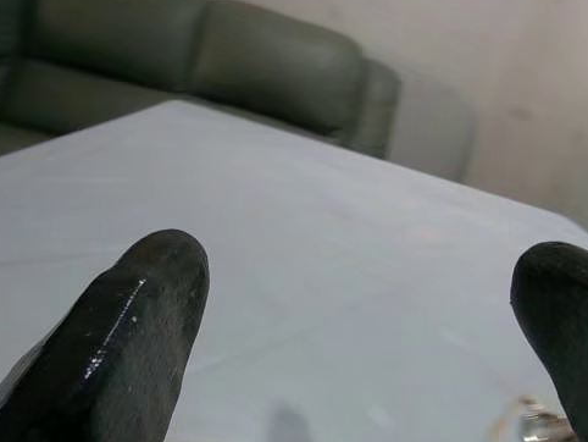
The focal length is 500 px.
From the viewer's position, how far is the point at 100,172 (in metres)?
0.416

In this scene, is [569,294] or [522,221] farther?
[522,221]

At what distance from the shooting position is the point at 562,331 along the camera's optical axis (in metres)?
0.081

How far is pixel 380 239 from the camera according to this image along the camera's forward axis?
0.458 meters

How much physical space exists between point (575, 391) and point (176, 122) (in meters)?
0.666

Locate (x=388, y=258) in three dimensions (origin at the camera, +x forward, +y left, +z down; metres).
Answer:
(0.420, -0.083, 0.032)

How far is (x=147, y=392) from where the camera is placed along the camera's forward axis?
2.86 inches

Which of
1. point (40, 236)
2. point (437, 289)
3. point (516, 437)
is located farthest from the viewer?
point (437, 289)

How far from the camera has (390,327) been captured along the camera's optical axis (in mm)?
306

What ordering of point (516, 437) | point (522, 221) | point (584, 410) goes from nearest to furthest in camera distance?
1. point (584, 410)
2. point (516, 437)
3. point (522, 221)

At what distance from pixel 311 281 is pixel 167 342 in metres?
0.260

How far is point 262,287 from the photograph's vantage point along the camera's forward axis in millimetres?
308

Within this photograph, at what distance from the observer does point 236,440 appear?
189 mm

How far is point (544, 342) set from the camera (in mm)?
87

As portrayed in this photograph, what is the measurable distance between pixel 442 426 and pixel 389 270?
0.579ft

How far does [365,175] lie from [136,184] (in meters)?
0.397

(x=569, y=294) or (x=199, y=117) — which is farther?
(x=199, y=117)

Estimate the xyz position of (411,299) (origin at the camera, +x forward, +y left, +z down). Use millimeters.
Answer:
(353, -87, 58)

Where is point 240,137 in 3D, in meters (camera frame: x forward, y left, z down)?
(0.723, 0.076, -0.122)

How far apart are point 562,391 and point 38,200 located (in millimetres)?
334

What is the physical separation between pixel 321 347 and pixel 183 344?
0.185 m

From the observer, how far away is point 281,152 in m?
0.720

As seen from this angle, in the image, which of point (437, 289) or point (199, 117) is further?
point (199, 117)
